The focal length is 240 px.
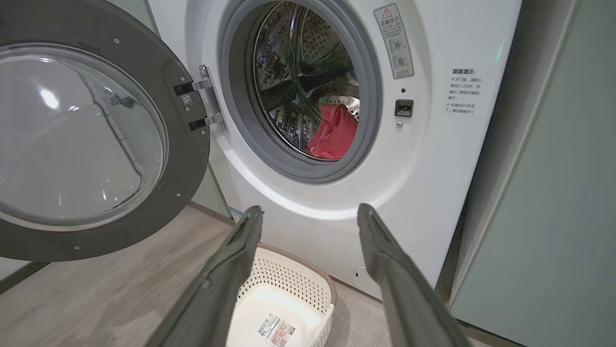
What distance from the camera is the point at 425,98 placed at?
283 mm

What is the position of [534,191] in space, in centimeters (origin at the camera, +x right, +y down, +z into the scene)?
(26.6, 2.0, 26.6)

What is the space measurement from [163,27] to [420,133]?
51.8 cm

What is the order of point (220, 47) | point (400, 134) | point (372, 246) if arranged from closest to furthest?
point (372, 246) < point (400, 134) < point (220, 47)

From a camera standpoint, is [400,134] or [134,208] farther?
[134,208]

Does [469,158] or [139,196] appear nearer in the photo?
[469,158]

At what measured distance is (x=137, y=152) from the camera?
44.0 cm

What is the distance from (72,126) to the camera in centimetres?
36.0

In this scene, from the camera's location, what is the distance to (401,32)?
0.261 metres

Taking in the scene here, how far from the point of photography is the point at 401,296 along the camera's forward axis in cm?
6.6

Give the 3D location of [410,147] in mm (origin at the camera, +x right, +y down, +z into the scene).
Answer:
(145, -38, 328)

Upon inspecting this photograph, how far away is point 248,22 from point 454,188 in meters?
0.404

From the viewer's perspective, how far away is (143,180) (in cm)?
45.9

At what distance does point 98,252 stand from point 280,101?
54.1 cm

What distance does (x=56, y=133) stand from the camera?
1.150 feet

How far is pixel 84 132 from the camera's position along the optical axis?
1.232ft

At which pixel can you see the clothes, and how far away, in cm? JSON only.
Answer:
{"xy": [335, 132], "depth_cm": 56.8}

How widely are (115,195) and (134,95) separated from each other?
19.2 cm
